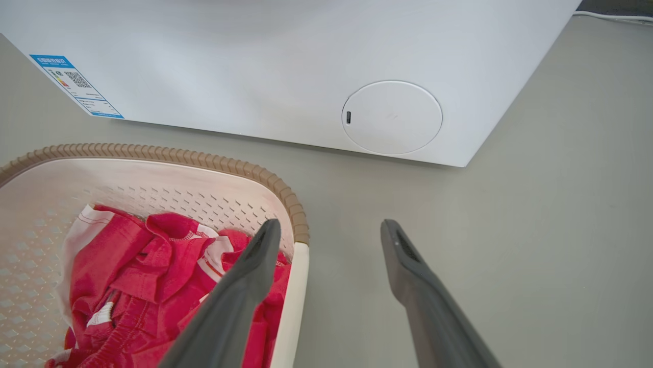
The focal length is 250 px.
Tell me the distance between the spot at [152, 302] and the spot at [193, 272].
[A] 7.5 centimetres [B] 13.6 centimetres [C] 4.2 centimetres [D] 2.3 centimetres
C
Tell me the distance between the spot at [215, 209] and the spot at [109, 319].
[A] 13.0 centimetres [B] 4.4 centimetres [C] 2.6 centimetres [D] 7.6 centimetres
A
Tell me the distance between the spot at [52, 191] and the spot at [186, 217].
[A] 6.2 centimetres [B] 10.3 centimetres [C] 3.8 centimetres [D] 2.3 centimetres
B
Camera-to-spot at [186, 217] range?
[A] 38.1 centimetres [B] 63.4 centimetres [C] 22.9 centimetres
C
